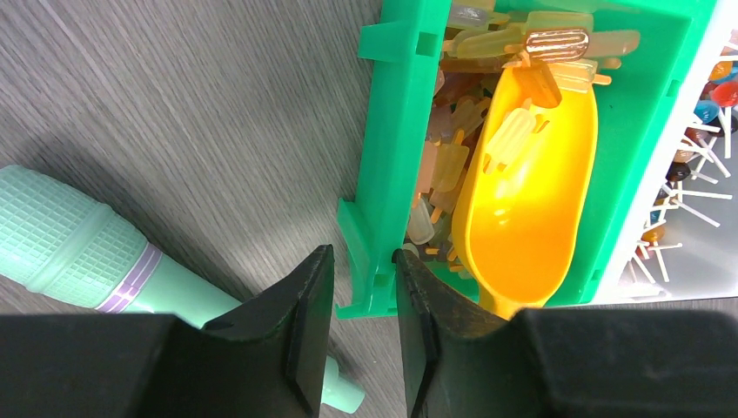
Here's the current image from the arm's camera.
Operator: Compute the depth of pixel x=202, y=23 in camera coordinates. Answer in centimetres. A rough figure will do.
Robot: 17
Operator: is pixel x=608, y=24 nearer to camera compared to pixel x=347, y=121
Robot: yes
Operator: Q: distance between pixel x=487, y=137 and pixel x=608, y=24 in centimetres? A rough figure will do.
Robot: 7
Operator: How much further from the lens than pixel x=408, y=97 is pixel x=487, y=137 in centimetres? A rough figure will do.
Robot: 5
Operator: Need the farther of pixel x=268, y=209 and pixel x=310, y=359 from the camera.
Robot: pixel x=268, y=209
Operator: How far is pixel x=408, y=97 located from pixel x=347, y=121 in centimetres? A rough figure will do.
Robot: 8
Operator: Pixel x=268, y=209 is how far from pixel x=310, y=359 in centimetres? A rough figure will do.
Robot: 13
